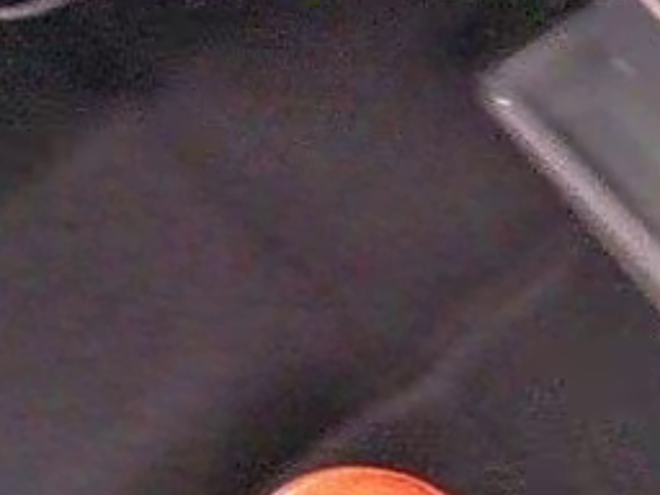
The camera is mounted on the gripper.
* **distance camera to the spot at pixel (380, 462) (cm):** 26.7
* **the spot at pixel (465, 137) distance from viewpoint (cm):** 29.8
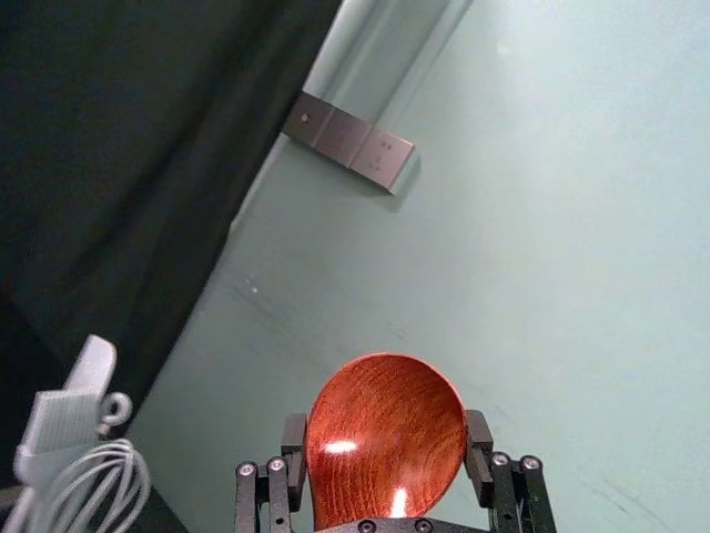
* **distance camera to the spot at pixel (74, 91) (cm):** 64.2
* **the spot at pixel (263, 211) distance from viewpoint (cm):** 88.0
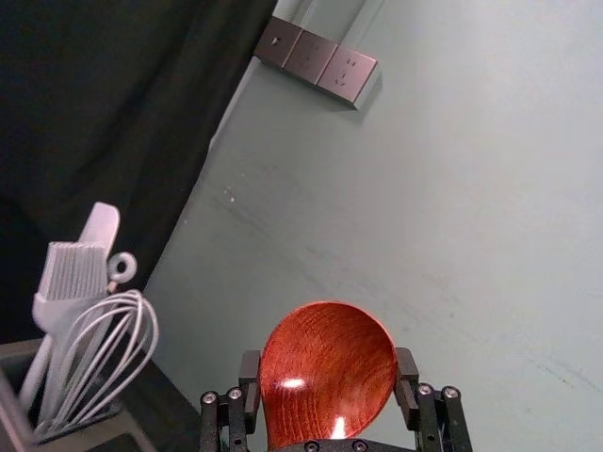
* **distance camera to the spot at pixel (332, 266) (cm):** 72.2
* **the spot at pixel (399, 25) distance from viewpoint (cm):** 68.7
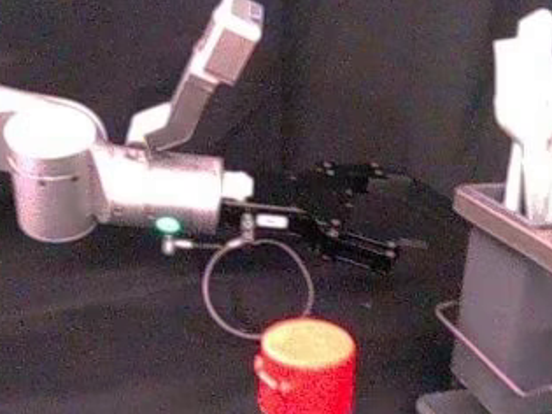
* **distance camera to the spot at pixel (121, 248) (cm):** 68.0
* **the spot at pixel (372, 121) distance from viewpoint (cm):** 97.4
